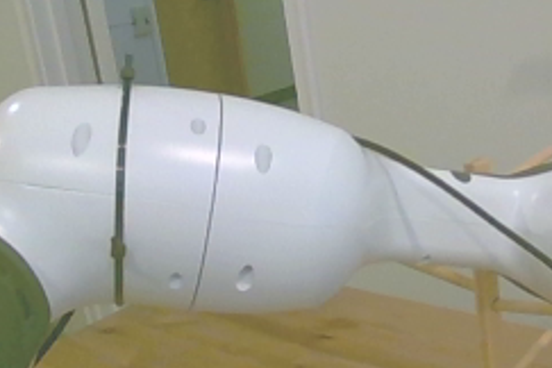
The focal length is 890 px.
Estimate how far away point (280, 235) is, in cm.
40.3
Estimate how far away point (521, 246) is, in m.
0.568
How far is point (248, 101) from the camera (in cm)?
43.0
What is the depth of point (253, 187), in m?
0.398
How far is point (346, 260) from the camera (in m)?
0.434
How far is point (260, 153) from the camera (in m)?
0.404
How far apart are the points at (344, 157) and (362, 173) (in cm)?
1.7
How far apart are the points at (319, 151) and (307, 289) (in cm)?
6.6
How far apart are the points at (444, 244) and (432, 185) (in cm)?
3.8
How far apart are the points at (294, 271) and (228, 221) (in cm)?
4.1
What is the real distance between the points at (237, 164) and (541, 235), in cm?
22.5
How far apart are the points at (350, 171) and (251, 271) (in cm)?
6.9
